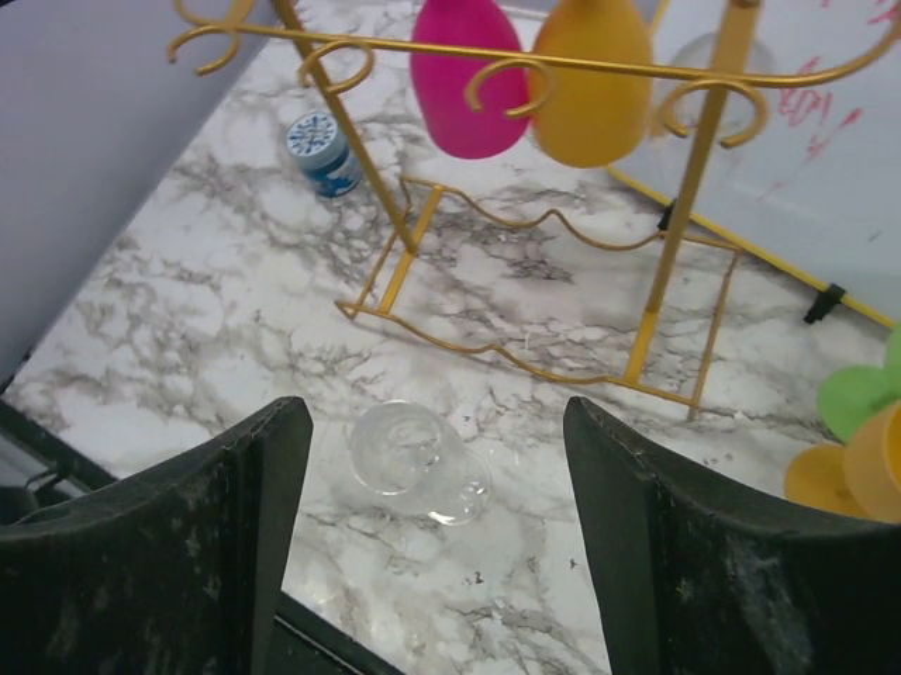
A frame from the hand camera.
which direction does the curled hook at (x=496, y=66) need to be dragged to reach the whiteboard at (x=805, y=196), right or left?
right

Could you check if the rack at (x=727, y=76) is to the left or right of the curled hook at (x=496, y=66) in this image?
right

With the whiteboard at (x=805, y=196) as the destination, does the curled hook at (x=496, y=66) travel closer to the camera or farther from the camera?
farther

Does the whiteboard at (x=805, y=196) lie closer to the camera than the rack at (x=727, y=76), or farther from it?
farther

